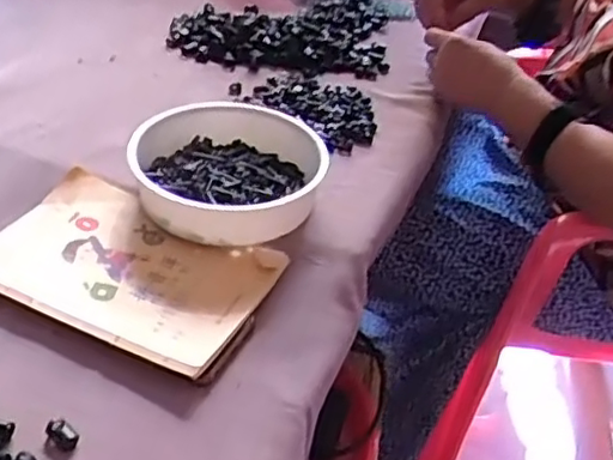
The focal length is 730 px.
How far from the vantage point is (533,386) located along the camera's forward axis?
4.196 feet

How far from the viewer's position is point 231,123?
68.3cm

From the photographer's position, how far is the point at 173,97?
818 mm

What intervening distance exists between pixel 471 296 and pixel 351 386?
0.637 feet

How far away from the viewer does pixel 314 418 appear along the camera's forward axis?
0.51 meters

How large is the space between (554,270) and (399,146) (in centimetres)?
22.4

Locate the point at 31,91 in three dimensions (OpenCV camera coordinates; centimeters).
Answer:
(-28.2, -14.2, 73.7)

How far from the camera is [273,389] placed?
1.616 ft

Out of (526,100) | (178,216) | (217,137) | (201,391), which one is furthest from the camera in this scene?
(526,100)

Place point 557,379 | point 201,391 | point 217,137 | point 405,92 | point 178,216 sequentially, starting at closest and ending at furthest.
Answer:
point 201,391 < point 178,216 < point 217,137 < point 405,92 < point 557,379

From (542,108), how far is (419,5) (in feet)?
0.69

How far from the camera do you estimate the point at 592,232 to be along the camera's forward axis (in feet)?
2.44

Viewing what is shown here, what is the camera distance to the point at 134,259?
1.864ft

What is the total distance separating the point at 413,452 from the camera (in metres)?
0.98

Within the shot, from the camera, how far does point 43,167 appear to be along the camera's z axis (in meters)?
0.65

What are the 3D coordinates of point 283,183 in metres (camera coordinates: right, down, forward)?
(-0.021, -0.041, 0.649)

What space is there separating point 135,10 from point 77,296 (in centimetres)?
58.7

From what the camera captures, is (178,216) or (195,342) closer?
(195,342)

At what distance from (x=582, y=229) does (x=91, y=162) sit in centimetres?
48.5

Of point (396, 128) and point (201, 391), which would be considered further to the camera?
point (396, 128)

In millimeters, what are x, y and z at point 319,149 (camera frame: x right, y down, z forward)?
(11, -70, 635)

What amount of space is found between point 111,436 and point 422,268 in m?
0.48
